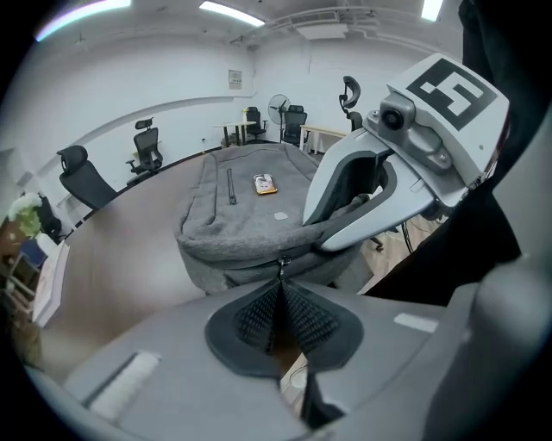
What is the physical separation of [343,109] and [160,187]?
1.023 meters

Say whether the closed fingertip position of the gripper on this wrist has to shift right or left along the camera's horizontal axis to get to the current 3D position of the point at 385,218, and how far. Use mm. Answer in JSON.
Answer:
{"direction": "right", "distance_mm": 65}

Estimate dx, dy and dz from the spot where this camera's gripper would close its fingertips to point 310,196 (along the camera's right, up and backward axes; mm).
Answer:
(21, 72, -10)

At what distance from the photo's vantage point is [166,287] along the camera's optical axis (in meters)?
0.143

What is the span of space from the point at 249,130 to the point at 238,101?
999mm

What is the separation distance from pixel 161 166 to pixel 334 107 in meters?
4.156

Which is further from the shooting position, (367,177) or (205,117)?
(205,117)

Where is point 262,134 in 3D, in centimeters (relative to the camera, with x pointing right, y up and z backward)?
(-52.2, 265.2, -378.2)

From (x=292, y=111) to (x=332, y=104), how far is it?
922 mm

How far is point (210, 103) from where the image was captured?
241.9cm

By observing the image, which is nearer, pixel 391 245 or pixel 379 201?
pixel 379 201

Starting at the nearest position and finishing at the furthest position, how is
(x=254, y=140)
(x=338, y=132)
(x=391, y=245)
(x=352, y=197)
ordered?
(x=352, y=197), (x=391, y=245), (x=338, y=132), (x=254, y=140)

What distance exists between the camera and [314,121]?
8.889ft

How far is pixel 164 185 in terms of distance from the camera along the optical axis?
1.242ft

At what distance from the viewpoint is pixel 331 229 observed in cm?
10.1

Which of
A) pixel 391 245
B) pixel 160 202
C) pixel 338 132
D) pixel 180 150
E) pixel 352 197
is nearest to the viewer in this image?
pixel 352 197

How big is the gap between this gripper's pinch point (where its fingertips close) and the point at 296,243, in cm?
3.1

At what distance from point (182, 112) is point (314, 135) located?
316.6cm

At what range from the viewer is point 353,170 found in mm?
114

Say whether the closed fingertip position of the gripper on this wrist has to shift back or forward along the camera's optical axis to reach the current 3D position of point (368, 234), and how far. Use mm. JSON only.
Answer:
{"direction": "back", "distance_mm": 28}

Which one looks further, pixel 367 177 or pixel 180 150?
pixel 180 150

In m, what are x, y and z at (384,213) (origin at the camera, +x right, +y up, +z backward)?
(0.073, 0.002, -0.075)

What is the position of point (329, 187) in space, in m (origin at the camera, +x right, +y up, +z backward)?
(0.045, 0.026, -0.110)

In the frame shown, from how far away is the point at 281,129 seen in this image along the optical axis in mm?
2959

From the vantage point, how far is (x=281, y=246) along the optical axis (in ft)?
0.376

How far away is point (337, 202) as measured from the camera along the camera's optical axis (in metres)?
0.130

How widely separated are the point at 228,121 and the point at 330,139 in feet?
9.394
